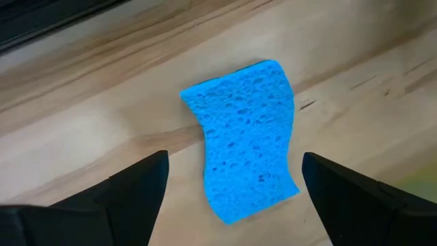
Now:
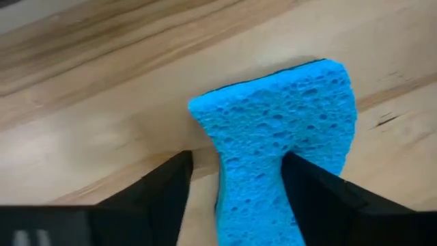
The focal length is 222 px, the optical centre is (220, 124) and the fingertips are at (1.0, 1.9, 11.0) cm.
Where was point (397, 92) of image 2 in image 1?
[310, 83]
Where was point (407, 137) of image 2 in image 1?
[326, 116]
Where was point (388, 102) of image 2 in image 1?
[305, 91]
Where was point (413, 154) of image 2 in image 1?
[332, 129]
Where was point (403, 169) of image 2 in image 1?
[327, 138]
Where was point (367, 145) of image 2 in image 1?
[297, 122]
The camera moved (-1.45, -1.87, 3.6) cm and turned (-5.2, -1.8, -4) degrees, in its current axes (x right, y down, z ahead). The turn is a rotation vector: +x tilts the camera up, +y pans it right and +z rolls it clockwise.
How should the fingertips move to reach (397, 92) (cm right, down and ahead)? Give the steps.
Same point in image 1: (310, 83)
Lens distortion: small
With the camera's turn undone = (310, 83) rotated by (5.2, 1.8, 4) degrees = (324, 68)
Disparity in x = 324 - 397 = -73 px
Pixels from centre = 324 - 220 = 104 px
Depth = (focal length × move right - pixels from centre × move ahead) / disparity = (222 × (-1.45) - 104 × 3.6) / (-73) = (-321.9 - 374.4) / (-73) = -696.3 / (-73) = 9.5 cm
Right of the camera = (x - centre x) × depth / focal length = (397 - 220) × 9.5 / 222 = 7.6 cm
Down from the camera = (y - centre y) × depth / focal length = (92 - 124) × 9.5 / 222 = -1.4 cm
From the fingertips = (right, down, depth) - fingertips = (7.6, -1.4, 9.5) - (1.0, 1.9, 11.0) = (6.6, -3.3, -1.5) cm
Between the fingers? no
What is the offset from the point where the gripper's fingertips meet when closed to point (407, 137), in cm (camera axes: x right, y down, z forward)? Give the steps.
Same point in image 1: (326, 116)
Lens distortion: small
With the camera's turn undone = (326, 116) rotated by (5.2, 1.8, 4) degrees = (336, 103)
Disparity in x = 336 - 407 = -71 px
Pixels from centre = 336 - 220 = 116 px
Depth = (focal length × move right - pixels from centre × move ahead) / disparity = (222 × (-1.45) - 116 × 3.6) / (-71) = (-321.9 - 417.6) / (-71) = -739.5 / (-71) = 10.4 cm
Right of the camera = (x - centre x) × depth / focal length = (407 - 220) × 10.4 / 222 = 8.8 cm
Down from the camera = (y - centre y) × depth / focal length = (137 - 124) × 10.4 / 222 = 0.6 cm
From the fingertips = (right, down, depth) - fingertips = (8.8, 0.6, 10.4) - (1.0, 1.9, 11.0) = (7.8, -1.3, -0.6) cm
Between the fingers? no
